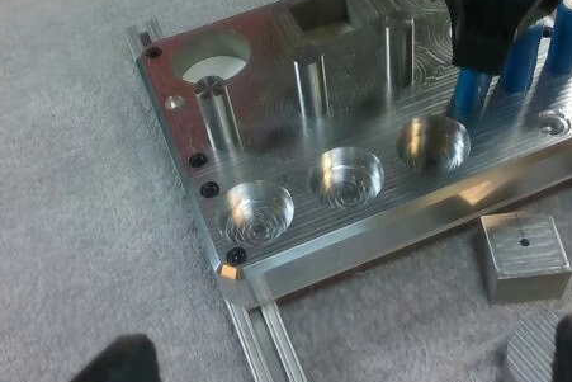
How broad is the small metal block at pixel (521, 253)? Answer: Approximately 4.4 cm.
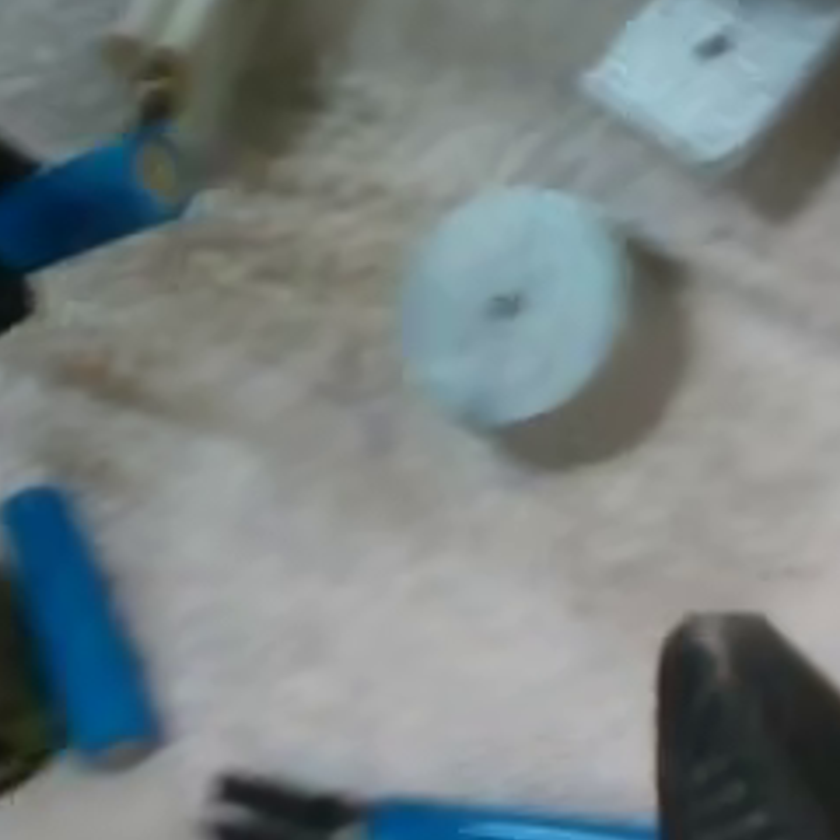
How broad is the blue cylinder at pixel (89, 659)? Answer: Approximately 1.9 cm.
